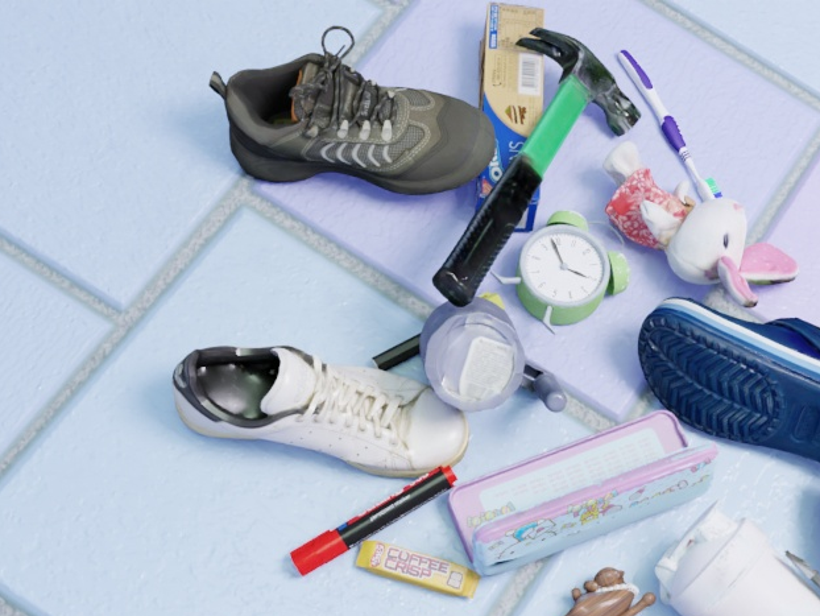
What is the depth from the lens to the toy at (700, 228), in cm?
106.8
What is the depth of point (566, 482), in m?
0.934
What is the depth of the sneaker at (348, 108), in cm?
100.6
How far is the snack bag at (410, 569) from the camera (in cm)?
97.6
